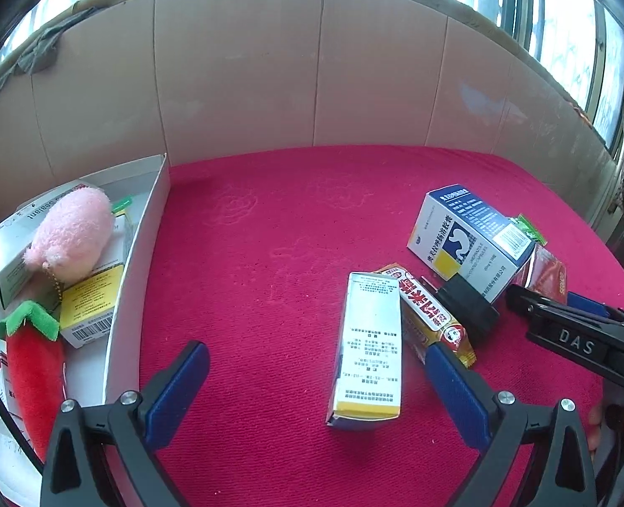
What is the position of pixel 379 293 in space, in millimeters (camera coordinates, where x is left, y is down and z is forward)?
(-30, 18, 113)

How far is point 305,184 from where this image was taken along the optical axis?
0.25m

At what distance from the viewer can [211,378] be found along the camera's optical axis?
0.369ft

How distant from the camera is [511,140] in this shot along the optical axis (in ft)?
1.33

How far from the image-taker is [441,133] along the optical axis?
0.36 metres

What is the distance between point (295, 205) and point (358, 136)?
0.19 meters

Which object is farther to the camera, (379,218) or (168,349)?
(379,218)

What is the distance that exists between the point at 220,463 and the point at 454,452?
113 mm

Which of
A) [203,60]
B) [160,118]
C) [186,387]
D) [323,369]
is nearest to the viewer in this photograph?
[186,387]

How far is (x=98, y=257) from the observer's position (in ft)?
0.39

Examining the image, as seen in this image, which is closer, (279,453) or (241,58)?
(279,453)

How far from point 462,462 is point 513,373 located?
2.67 inches

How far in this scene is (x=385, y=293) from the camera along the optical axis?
4.44 inches

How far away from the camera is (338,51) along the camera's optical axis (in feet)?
0.81

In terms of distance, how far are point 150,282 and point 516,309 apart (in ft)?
0.85

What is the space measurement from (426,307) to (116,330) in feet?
0.49

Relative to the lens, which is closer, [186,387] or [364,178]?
[186,387]

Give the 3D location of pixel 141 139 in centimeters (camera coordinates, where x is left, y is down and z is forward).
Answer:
(21.3, -14.6, 24.8)

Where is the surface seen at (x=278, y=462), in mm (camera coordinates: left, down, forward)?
(15, 92, 85)

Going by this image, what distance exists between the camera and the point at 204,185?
0.25 meters

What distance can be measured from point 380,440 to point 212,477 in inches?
3.17

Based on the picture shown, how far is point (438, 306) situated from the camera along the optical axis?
0.12 meters

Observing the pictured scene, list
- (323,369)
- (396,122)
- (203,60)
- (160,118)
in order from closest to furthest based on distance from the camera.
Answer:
(323,369) < (203,60) < (160,118) < (396,122)
